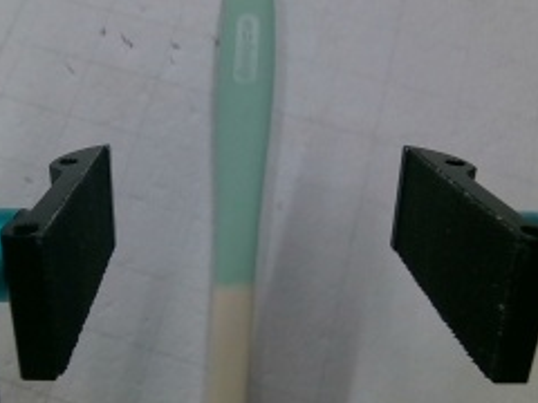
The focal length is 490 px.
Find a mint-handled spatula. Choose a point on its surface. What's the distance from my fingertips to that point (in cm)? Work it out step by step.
Where the fingertips would meet: at (250, 189), depth ≈ 11.4 cm
Mint-handled spatula: at (240, 166), depth ≈ 15.1 cm
Ahead = object depth − fingertip depth = 15.1 − 11.4 = 3.7 cm
Right of the fingertips ≈ 0.0 cm
Down from the fingertips ≈ -0.4 cm
Straight-line distance = √(ahead² + right² + down²) = √(3.7² + 0.0² + (-0.4)²) = 3.7 cm
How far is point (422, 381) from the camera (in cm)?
13.4
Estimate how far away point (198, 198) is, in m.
0.149
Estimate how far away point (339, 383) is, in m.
0.134
